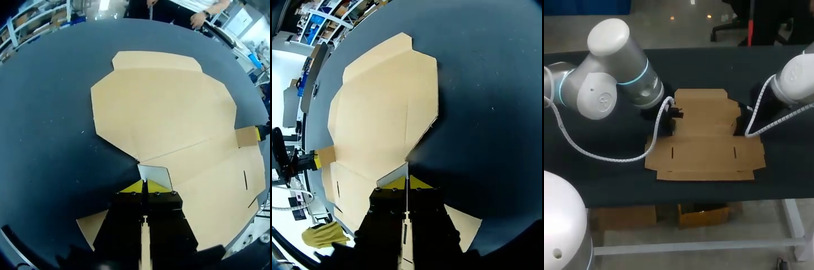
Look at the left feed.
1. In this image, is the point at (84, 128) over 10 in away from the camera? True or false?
False.
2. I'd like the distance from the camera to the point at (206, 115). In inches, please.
Around 7 in.
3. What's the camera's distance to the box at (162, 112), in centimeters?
Around 15 cm.
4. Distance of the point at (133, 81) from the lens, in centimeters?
Around 16 cm.
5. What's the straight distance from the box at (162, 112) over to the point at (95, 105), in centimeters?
Around 9 cm.
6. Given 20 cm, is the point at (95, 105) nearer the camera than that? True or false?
True.
